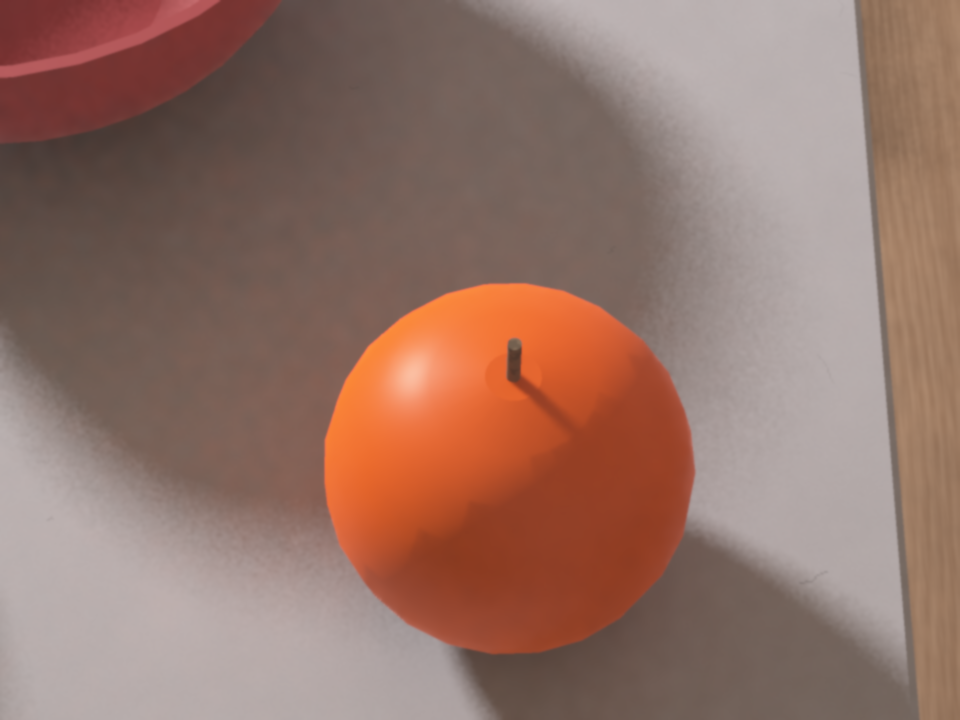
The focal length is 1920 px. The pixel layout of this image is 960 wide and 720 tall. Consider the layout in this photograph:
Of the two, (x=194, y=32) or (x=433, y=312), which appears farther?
(x=194, y=32)

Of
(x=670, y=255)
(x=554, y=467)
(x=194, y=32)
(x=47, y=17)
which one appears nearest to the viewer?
(x=554, y=467)

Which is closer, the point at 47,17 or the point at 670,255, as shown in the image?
the point at 670,255

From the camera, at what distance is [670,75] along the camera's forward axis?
0.448 m

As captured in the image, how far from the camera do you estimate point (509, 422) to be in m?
0.324

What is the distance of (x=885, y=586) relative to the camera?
0.376 metres

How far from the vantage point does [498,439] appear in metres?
0.323

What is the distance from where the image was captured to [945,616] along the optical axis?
4.448ft

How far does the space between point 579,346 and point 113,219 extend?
13.6 cm

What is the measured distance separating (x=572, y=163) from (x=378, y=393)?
118 millimetres

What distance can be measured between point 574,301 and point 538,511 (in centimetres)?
4.5

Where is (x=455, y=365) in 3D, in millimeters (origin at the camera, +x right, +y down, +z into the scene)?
(-4, 1, 330)

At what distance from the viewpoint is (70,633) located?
0.369m

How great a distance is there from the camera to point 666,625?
0.371 m

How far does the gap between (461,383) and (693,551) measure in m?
0.077

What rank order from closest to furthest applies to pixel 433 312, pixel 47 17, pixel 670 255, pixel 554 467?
1. pixel 554 467
2. pixel 433 312
3. pixel 670 255
4. pixel 47 17

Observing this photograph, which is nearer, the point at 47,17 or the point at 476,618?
the point at 476,618

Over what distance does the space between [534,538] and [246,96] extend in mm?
164

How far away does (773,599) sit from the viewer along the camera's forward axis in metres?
0.374

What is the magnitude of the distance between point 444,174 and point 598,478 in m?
0.127

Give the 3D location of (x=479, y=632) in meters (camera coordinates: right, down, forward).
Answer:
(0.000, 0.048, 0.336)

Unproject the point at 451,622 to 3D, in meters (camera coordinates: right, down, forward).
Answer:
(-0.005, 0.046, 0.335)

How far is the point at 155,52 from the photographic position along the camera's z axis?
0.382 m
